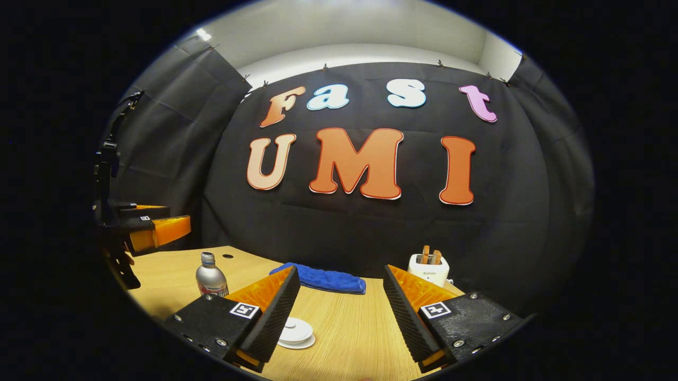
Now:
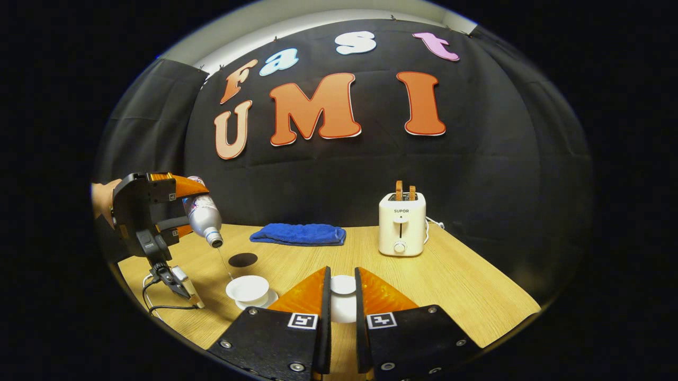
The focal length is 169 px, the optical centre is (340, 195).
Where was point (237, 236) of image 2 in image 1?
[252, 267]
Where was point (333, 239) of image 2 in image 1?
[357, 289]
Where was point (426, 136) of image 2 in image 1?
[455, 205]
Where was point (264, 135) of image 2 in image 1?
[303, 176]
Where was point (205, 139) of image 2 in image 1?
[236, 159]
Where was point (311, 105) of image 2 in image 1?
[357, 158]
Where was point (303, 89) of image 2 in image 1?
[351, 138]
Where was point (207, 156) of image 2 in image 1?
[235, 178]
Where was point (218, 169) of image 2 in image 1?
[245, 196]
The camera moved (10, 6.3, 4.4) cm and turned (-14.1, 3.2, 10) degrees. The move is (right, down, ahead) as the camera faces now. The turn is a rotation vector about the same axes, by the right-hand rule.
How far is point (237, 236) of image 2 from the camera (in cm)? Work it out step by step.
Match in image 1: (252, 267)
Lens distortion: too large to triangulate
Depth by eye ≈ 64.1 cm
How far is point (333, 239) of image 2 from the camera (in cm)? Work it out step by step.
Match in image 1: (357, 289)
Lens distortion: too large to triangulate
Depth by eye ≈ 53.2 cm
